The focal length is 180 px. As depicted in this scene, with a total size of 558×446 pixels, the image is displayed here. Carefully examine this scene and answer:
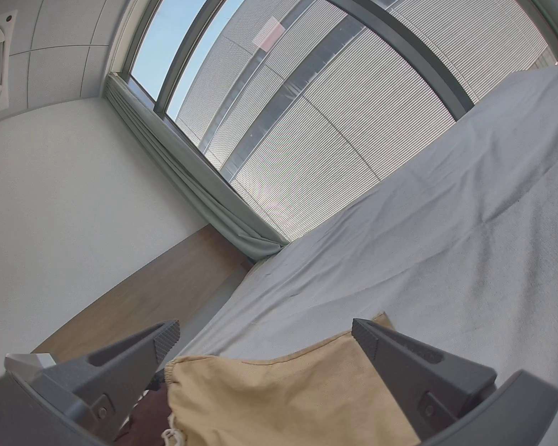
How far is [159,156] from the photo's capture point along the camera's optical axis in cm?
125.6

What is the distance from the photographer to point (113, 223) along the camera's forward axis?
0.893 metres

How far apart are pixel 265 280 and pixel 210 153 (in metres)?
1.033

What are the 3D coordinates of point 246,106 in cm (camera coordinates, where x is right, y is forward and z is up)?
(-20.0, 108.1, 75.7)

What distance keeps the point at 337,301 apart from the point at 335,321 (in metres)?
0.054

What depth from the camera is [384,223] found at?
0.473 m

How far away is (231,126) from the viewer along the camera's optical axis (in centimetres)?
117.4

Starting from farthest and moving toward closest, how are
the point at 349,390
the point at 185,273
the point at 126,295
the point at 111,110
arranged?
the point at 111,110 → the point at 185,273 → the point at 126,295 → the point at 349,390

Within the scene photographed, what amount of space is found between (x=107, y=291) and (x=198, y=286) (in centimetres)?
53.0

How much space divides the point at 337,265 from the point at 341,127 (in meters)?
0.791

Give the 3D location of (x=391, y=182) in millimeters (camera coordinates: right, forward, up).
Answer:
(464, 696, 167)

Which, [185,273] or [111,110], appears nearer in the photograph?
[185,273]

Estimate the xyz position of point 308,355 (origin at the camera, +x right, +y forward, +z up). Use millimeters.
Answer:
(50, 255, -211)

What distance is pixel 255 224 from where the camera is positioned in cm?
124.8

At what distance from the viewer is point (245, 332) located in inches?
19.67

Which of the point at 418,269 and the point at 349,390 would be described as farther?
the point at 418,269

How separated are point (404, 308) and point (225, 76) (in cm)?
149.7

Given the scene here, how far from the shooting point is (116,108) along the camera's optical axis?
1.247m

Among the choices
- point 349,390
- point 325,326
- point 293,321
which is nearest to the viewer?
point 349,390

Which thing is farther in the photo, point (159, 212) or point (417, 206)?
point (159, 212)

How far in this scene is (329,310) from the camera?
1.139ft

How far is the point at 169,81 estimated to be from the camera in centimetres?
115.6

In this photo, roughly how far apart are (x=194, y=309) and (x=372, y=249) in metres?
0.985
